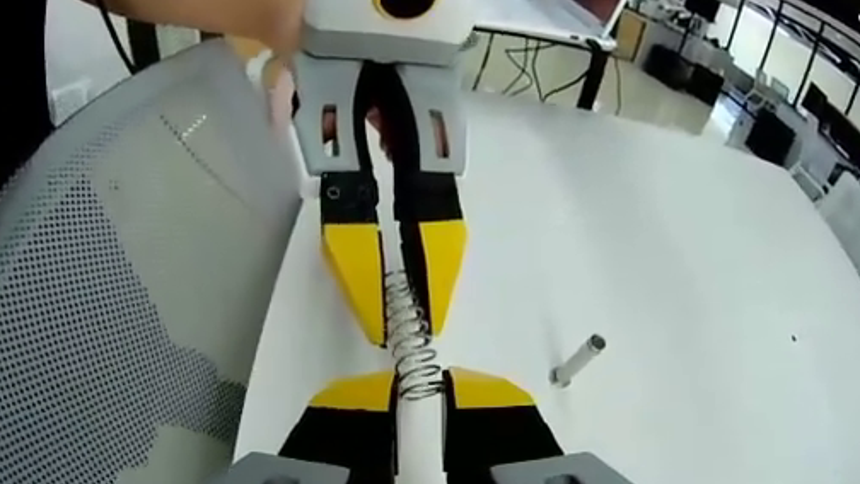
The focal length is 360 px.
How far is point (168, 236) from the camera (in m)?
0.205
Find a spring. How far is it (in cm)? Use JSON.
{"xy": [418, 374], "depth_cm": 12.3}
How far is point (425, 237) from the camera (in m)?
0.144
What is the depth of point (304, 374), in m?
0.213
